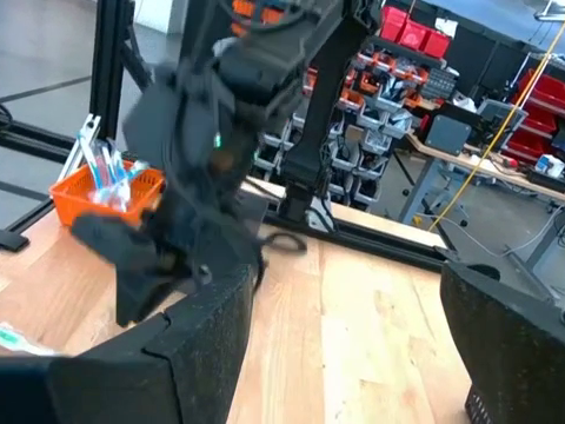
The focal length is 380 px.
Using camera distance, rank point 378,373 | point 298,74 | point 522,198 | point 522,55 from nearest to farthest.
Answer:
point 298,74
point 378,373
point 522,55
point 522,198

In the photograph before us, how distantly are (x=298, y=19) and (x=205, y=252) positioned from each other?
242mm

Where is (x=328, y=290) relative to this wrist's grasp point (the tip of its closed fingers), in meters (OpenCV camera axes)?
(0.057, 0.107, 0.499)

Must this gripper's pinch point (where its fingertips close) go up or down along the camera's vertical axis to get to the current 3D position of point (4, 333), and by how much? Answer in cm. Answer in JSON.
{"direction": "down", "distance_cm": 10.1}

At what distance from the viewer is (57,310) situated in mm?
434

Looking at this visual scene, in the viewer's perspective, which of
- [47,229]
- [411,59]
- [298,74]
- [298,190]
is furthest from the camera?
[411,59]

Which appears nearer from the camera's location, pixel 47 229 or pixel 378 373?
pixel 378 373

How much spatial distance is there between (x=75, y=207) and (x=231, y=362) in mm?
532

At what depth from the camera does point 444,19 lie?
4.502 metres

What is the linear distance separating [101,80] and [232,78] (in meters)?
0.409

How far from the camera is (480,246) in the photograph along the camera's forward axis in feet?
9.995

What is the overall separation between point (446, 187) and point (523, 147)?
4.843 ft

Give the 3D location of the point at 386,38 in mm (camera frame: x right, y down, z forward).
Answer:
(574, -953, 2047)

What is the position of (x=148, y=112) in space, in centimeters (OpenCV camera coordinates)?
(-8.9, -6.6, 26.1)

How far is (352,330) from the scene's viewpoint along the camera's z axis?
1.767 ft

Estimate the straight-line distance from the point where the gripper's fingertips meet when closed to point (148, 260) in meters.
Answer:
0.214

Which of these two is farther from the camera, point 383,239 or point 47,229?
point 383,239

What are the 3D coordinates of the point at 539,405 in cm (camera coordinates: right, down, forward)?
(4.6, 3.5, 6.3)

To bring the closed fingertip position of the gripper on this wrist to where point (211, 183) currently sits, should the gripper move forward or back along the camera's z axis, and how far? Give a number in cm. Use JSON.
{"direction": "forward", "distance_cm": 19.6}

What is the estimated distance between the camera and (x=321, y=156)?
0.658 m

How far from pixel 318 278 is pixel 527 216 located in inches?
180.20

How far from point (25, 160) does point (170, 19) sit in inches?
130.53

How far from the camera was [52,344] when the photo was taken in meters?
0.397

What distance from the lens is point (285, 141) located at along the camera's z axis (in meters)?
2.276

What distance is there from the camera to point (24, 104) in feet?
9.474

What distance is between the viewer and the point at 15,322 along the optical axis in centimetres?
40.8

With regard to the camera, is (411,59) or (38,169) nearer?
(411,59)
